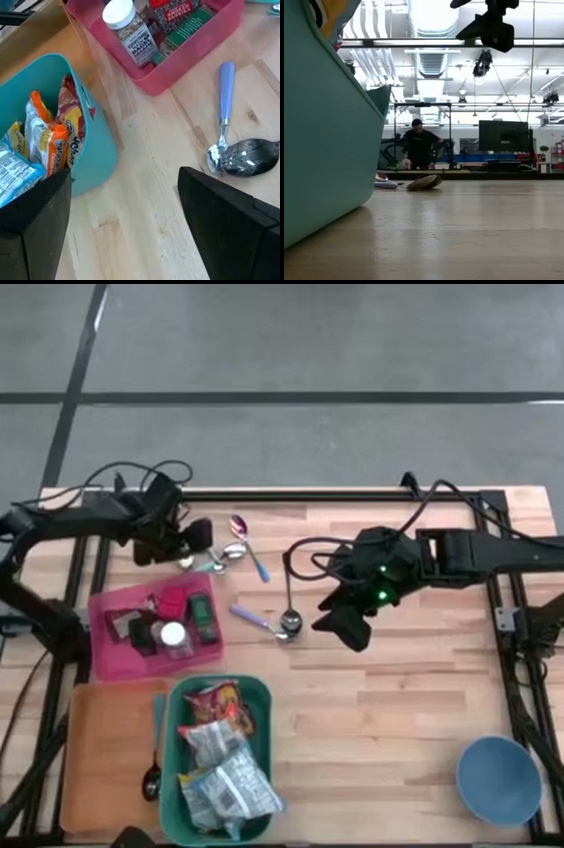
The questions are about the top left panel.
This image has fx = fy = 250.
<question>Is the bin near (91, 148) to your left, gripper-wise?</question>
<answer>Yes.</answer>
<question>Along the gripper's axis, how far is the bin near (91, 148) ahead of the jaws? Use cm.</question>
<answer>17.6 cm.</answer>
